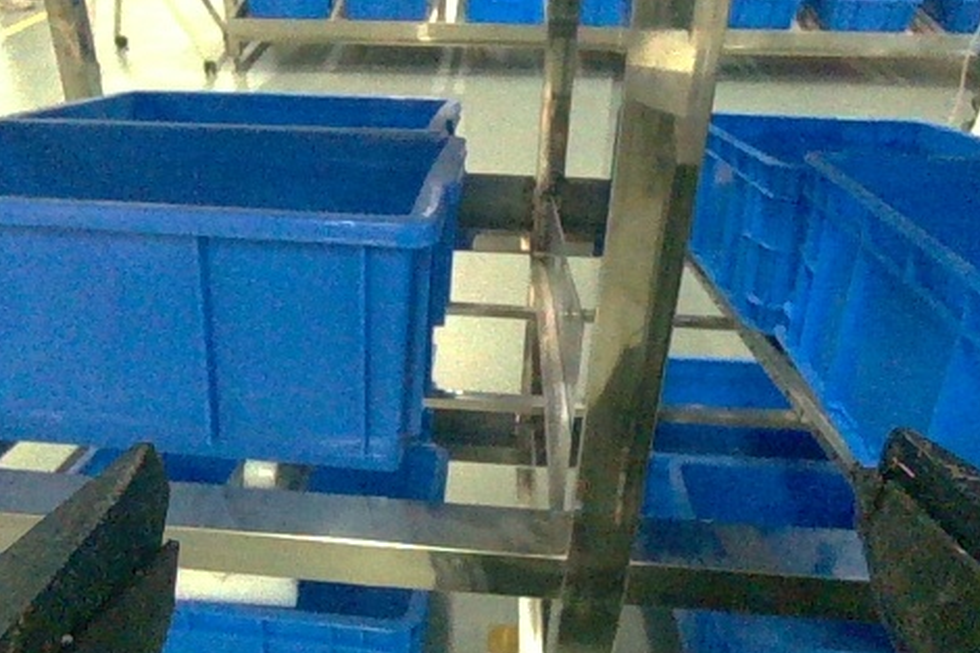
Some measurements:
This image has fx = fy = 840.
- What forward advance puts the fingertips level with the blue crate at <205, 291>, in cm?
- 35.9 cm
- Where is the blue crate at <205, 291> left-right relative to the gripper fingers, and how far, in cm?
- left: 15.3 cm
